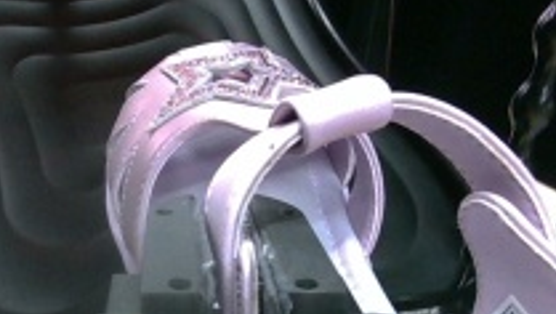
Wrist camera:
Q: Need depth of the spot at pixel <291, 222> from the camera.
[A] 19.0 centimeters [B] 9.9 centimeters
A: B
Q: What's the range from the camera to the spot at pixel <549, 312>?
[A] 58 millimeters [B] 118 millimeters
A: B
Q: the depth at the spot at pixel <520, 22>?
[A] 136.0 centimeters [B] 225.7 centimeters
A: A
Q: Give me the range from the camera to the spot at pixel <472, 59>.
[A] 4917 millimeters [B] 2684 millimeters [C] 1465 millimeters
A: C
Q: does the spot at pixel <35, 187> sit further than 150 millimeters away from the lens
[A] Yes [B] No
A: A
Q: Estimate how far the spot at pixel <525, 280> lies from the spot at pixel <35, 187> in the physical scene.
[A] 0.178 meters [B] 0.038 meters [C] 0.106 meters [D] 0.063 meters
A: A
